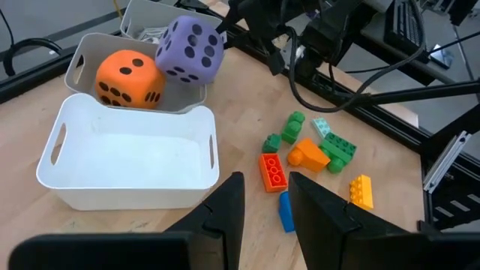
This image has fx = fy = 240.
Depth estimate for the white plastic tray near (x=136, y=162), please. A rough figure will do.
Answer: About 0.37 m
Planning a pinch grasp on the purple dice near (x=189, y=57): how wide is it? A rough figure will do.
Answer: About 0.10 m
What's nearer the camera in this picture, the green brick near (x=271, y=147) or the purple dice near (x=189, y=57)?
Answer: The purple dice
